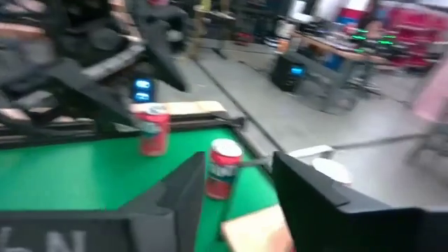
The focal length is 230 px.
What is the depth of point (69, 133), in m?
0.551
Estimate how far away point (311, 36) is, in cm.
329.4
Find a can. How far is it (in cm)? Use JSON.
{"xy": [226, 152], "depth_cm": 43.5}
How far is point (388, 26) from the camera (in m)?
3.844
